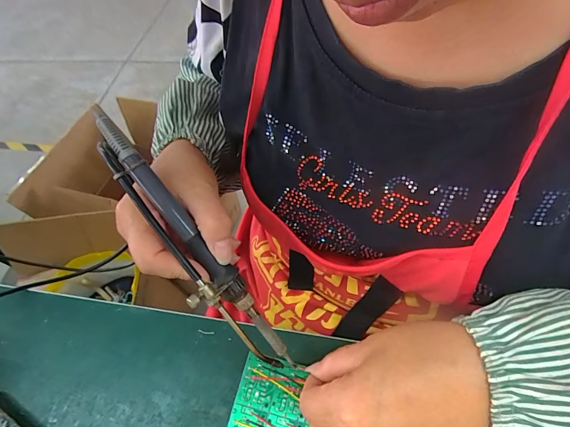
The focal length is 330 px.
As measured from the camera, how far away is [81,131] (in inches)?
42.77

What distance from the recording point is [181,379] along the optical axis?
0.945 ft

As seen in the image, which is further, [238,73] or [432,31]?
[238,73]

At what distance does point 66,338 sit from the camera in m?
0.320

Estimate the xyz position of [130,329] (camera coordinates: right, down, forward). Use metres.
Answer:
(-0.147, 0.111, 0.316)

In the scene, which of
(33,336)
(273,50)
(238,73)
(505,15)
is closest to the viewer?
(505,15)

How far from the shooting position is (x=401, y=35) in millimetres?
163

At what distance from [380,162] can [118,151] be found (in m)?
0.165

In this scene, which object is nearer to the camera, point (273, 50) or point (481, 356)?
point (481, 356)

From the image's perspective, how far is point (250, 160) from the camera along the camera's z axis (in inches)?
10.32

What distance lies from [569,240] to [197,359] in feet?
0.939

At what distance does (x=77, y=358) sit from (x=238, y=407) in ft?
0.586

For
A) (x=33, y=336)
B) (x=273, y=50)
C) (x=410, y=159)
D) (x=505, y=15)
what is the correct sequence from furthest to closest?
(x=33, y=336) → (x=273, y=50) → (x=410, y=159) → (x=505, y=15)

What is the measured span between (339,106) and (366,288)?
0.164 metres

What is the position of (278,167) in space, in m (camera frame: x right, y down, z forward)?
(-0.005, -0.034, 0.244)

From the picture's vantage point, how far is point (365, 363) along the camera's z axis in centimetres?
17.8

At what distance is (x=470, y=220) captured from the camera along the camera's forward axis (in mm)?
192

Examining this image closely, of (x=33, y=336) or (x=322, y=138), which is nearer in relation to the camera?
(x=322, y=138)

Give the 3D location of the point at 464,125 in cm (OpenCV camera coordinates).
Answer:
(9.2, -4.5, 16.9)

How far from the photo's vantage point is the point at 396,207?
0.215 meters

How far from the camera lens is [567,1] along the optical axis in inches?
5.27

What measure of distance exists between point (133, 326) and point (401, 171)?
27.9 cm
